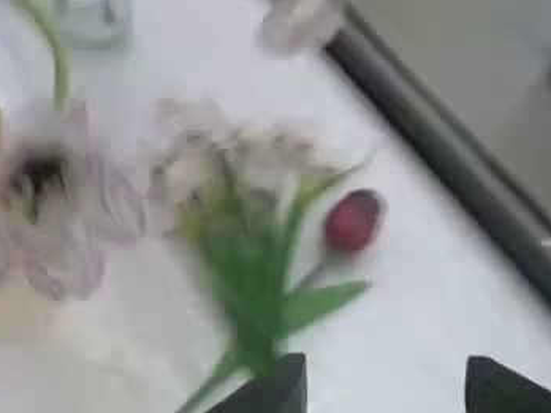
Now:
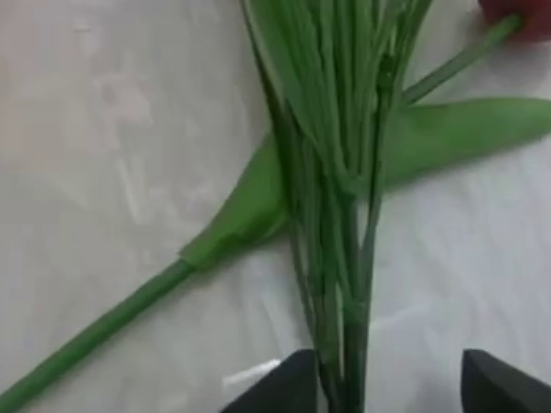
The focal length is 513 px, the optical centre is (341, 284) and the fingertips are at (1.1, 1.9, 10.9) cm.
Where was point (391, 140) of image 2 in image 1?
[286, 312]
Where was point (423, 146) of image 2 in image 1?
[301, 312]
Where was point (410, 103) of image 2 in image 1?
[299, 296]
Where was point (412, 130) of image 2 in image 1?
[294, 307]
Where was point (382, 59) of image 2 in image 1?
[274, 278]
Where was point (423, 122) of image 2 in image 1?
[299, 303]
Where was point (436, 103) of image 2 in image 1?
[309, 291]
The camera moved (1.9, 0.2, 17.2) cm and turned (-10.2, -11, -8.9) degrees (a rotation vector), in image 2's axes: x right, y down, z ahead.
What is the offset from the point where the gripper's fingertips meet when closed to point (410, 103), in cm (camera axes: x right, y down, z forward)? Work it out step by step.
Match in image 1: (299, 296)
Lens distortion: small
With the camera's turn undone = (299, 296) rotated by (10.2, 11, 8.9) degrees = (404, 205)
Parallax in y = 205 − 103 = 102 px
Pixels from centre = 205 − 284 = -79 px
Depth = (focal length × move down − pixels from centre × move ahead) ÷ parallax = (513 × 0.2 − (-79) × 17.2) ÷ 102 = (102.6 − (-1358.8)) ÷ 102 = 1461.4 ÷ 102 = 14.3 cm
Right of the camera = (x − centre x) × depth ÷ focal length = (410 − 341) × 14.3 ÷ 513 = 1.9 cm
Down from the camera = (y − centre y) × depth ÷ focal length = (103 − 284) × 14.3 ÷ 513 = -5.0 cm
Offset = (right, down, depth) − fingertips = (1.9, -5.0, 14.3) − (1.1, 1.9, 10.9) = (0.8, -6.9, 3.4) cm
If I closed now, would that point be between the fingertips? no
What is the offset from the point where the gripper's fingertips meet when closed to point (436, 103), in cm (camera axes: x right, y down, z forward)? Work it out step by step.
Match in image 1: (309, 291)
Lens distortion: small
With the camera's turn undone = (309, 291) rotated by (10.2, 11, 8.9) degrees = (415, 201)
Parallax in y = 201 − 103 = 98 px
Pixels from centre = 201 − 284 = -83 px
Depth = (focal length × move down − pixels from centre × move ahead) ÷ parallax = (513 × 0.2 − (-83) × 17.2) ÷ 98 = (102.6 − (-1427.6)) ÷ 98 = 1530.2 ÷ 98 = 15.6 cm
Right of the camera = (x − centre x) × depth ÷ focal length = (436 − 341) × 15.6 ÷ 513 = 2.9 cm
Down from the camera = (y − centre y) × depth ÷ focal length = (103 − 284) × 15.6 ÷ 513 = -5.5 cm
Offset = (right, down, depth) − fingertips = (2.9, -5.5, 15.6) − (1.1, 1.9, 10.9) = (1.8, -7.4, 4.7) cm
If I closed now, would that point be between the fingertips? no
